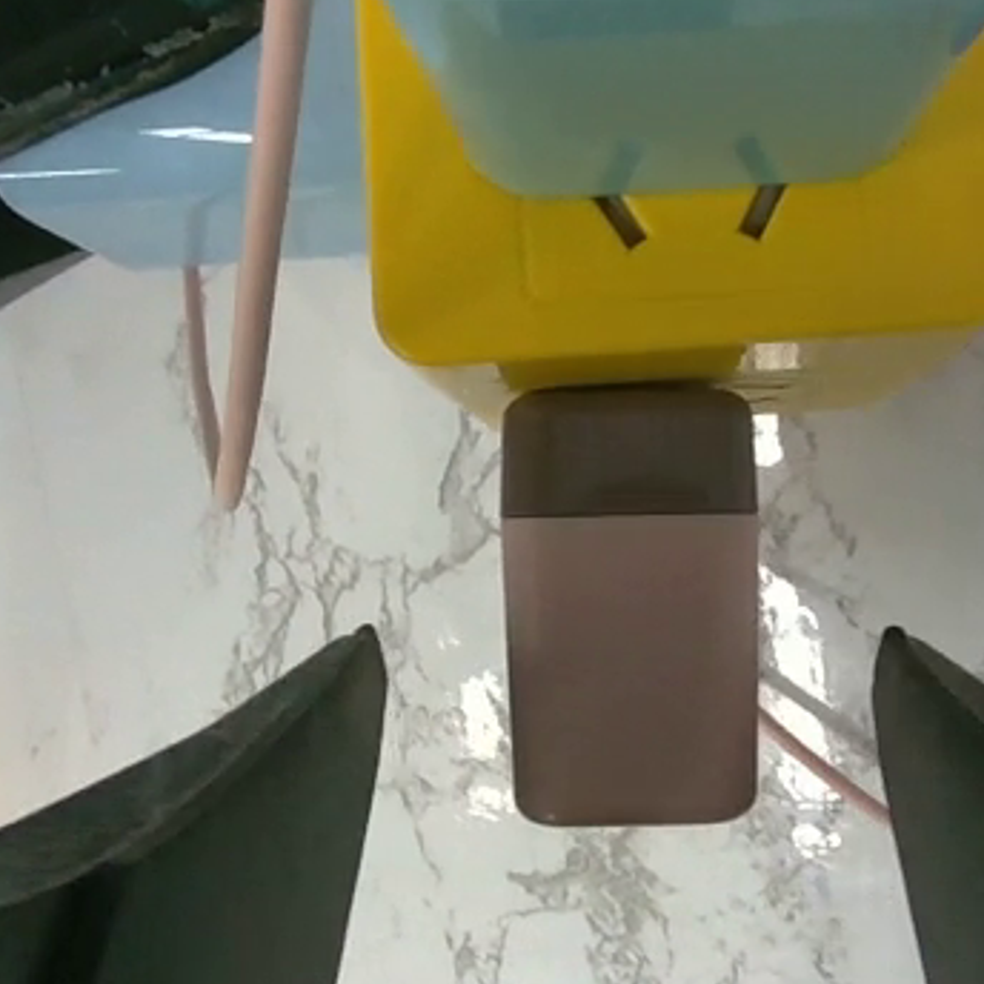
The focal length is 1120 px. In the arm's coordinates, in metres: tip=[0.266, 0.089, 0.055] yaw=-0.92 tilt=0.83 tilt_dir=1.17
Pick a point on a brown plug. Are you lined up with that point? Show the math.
Brown plug: pixel (625, 604)
Going straight down, the gripper lands at: (756, 589)
Error right in the picture: about 0.016 m (measured in the arm's xy plane; from this camera angle, the point appears left of the landing spot)
Error up in the picture: about 0.016 m
Picture right, in the arm's axes = (cos(yaw), sin(yaw)) = (cos(-0.92), sin(-0.92)) = (0.606, -0.796)
Picture up, in the arm's axes = (-sin(yaw), cos(yaw)) = (0.796, 0.606)
Move = error right * picture right + error up * picture up = 0.016 * (0.606, -0.796) + 0.016 * (0.796, 0.606) = (0.022, -0.003) m
Goal = tip + move = (0.266, 0.089) + (0.022, -0.003) = (0.288, 0.086) m
Length of the move = sqrt(0.022^2 + (-0.003)^2) = 0.022 m
Lined up (within 0.02 m)? 0.022 >= 0.02, so no
